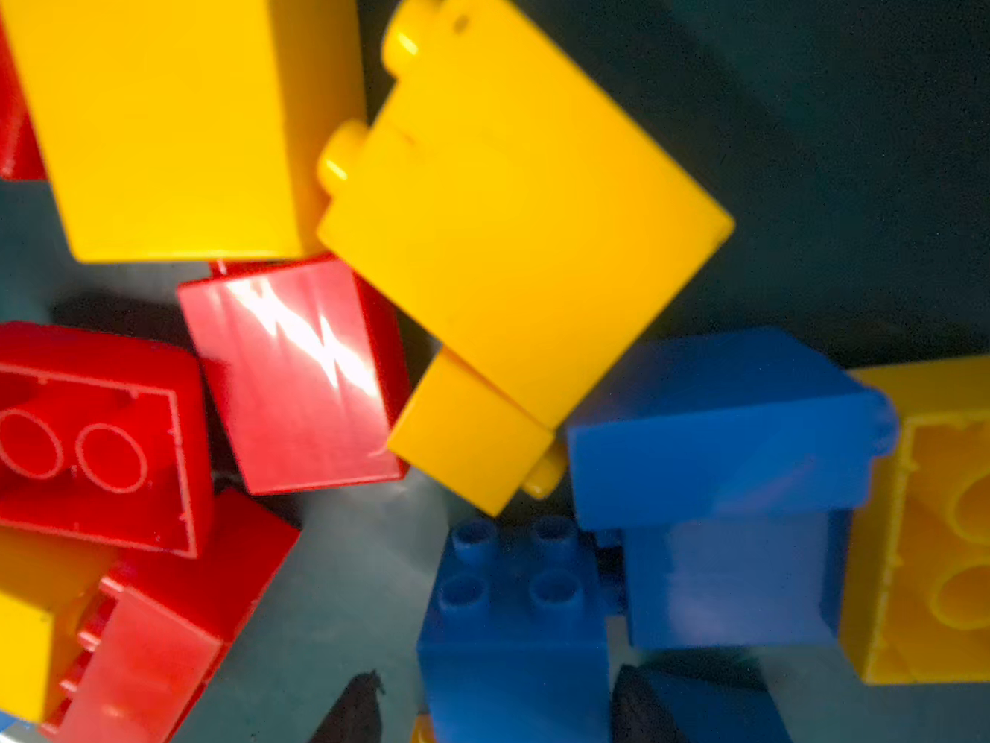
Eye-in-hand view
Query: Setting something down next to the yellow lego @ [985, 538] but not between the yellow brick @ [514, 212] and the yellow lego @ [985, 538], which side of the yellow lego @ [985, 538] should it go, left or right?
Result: right
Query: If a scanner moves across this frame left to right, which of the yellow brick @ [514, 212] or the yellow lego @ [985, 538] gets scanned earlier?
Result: the yellow brick
